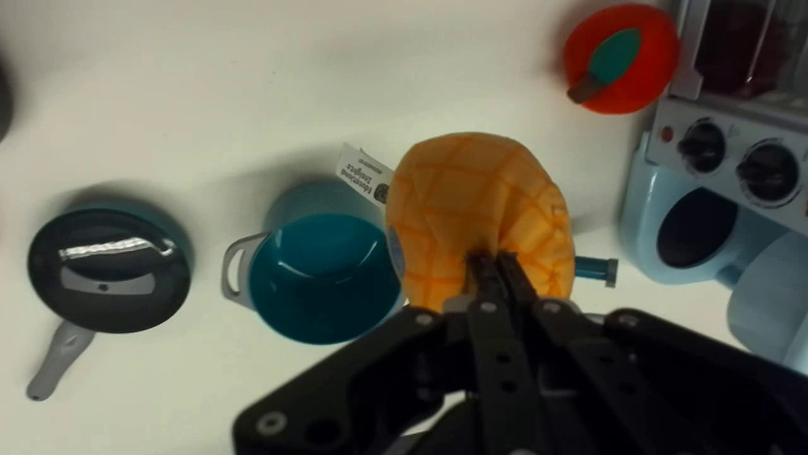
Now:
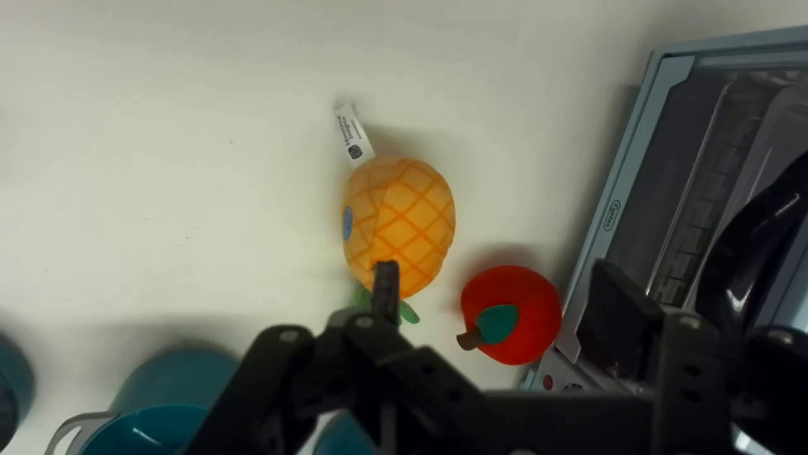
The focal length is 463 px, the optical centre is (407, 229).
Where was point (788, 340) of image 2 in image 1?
on the gripper
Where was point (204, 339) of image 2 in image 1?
[317, 171]
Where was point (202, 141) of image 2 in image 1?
out of view
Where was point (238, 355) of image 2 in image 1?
[352, 180]
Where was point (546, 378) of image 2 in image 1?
[665, 130]
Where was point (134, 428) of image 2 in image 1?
[279, 261]
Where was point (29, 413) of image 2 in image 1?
[196, 269]
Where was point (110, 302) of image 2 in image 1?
[225, 153]
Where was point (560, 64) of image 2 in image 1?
out of view
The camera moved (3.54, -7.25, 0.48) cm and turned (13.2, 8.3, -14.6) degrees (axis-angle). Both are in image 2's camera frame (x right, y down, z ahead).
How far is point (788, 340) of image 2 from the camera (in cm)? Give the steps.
In image 1: it moves with the camera, so can't triangulate
Depth by eye ≈ 11.0 cm
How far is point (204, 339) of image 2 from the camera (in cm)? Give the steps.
In image 1: (317, 171)
Lens distortion: small
Without the rotation = (317, 171) rotated by (-13.2, -8.3, 14.6) degrees = (251, 247)
Parallax in y = 247 − 339 = -92 px
Pixels from centre = 247 − 229 = 18 px
Depth = (focal length × move down − pixels from centre × move ahead) / parallax = (463 × (-7.25) − 18 × 0.48) / (-92) = (-3356.75 − 8.64) / (-92) = -3365.39 / (-92) = 36.6 cm
